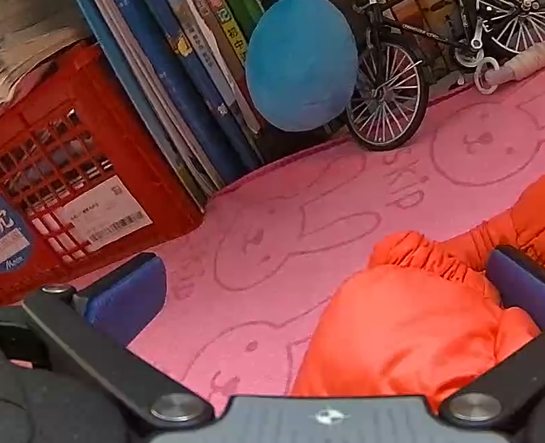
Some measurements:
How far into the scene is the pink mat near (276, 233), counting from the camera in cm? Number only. 27.0
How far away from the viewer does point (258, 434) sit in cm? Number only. 6.1
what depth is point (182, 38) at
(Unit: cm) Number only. 28.1
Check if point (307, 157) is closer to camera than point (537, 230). no
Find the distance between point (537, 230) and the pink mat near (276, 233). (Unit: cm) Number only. 16.3
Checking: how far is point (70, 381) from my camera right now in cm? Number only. 6.9
